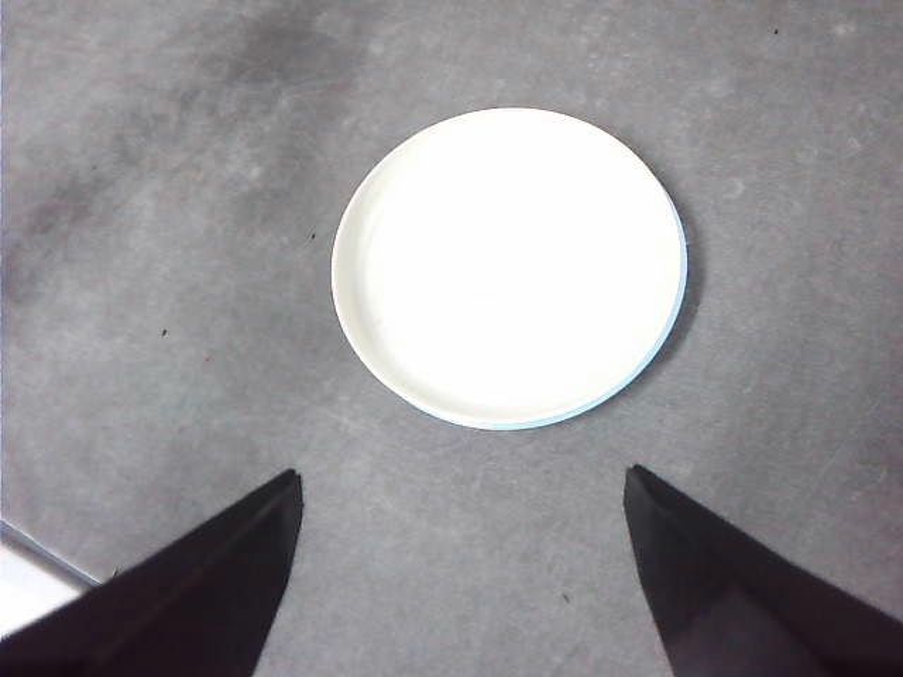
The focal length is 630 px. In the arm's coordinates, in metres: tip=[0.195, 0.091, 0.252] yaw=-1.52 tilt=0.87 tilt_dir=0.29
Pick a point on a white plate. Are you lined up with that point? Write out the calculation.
White plate: pixel (508, 260)
Spot straight below the gripper: (582, 593)
Offset right in the image ≈ -0.029 m
Offset up in the image ≈ 0.192 m
Image right, in the arm's axes = (cos(yaw), sin(yaw)) = (cos(-1.52), sin(-1.52)) = (0.051, -0.999)
Image up, in the arm's axes = (-sin(yaw), cos(yaw)) = (0.999, 0.051)
Move = offset right × image right + offset up × image up = -0.029 × (0.051, -0.999) + 0.192 × (0.999, 0.051) = (0.190, 0.039) m
Goal = tip + move = (0.195, 0.091) + (0.190, 0.039) = (0.385, 0.130) m
Distance to move = √(0.190² + 0.039²) = 0.194 m
Lined up (within 0.02 m)? 0.194 ≥ 0.02, so no
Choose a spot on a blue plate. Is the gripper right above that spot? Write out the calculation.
Blue plate: pixel (675, 298)
Spot straight below the gripper: (582, 593)
Offset right in the image ≈ 0.063 m
Offset up in the image ≈ 0.145 m
Image right, in the arm's axes = (cos(yaw), sin(yaw)) = (cos(-1.52), sin(-1.52)) = (0.051, -0.999)
Image up, in the arm's axes = (-sin(yaw), cos(yaw)) = (0.999, 0.051)
Move = offset right × image right + offset up × image up = 0.063 × (0.051, -0.999) + 0.145 × (0.999, 0.051) = (0.148, -0.056) m
Goal = tip + move = (0.195, 0.091) + (0.148, -0.056) = (0.343, 0.035) m
Distance to move = √(0.148² + (-0.056)²) = 0.158 m
Lined up (within 0.02 m)? 0.158 ≥ 0.02, so no
